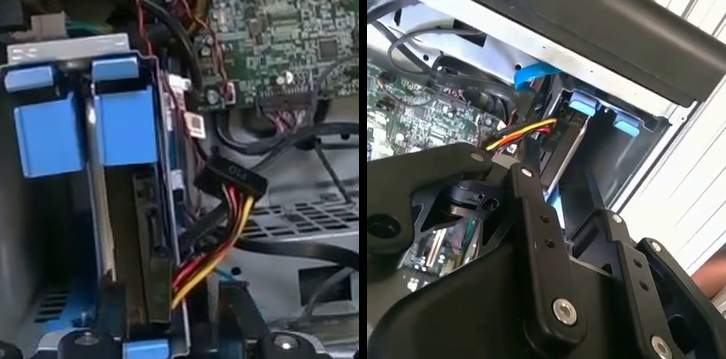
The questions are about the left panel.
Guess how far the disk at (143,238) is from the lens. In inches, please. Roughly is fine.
8 inches.

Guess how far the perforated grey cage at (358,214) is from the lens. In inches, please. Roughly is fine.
12 inches.

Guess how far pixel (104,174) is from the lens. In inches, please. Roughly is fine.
8 inches.

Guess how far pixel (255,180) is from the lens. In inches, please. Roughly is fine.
8 inches.

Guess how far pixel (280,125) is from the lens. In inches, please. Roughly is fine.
13 inches.

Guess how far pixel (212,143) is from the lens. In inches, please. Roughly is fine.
14 inches.

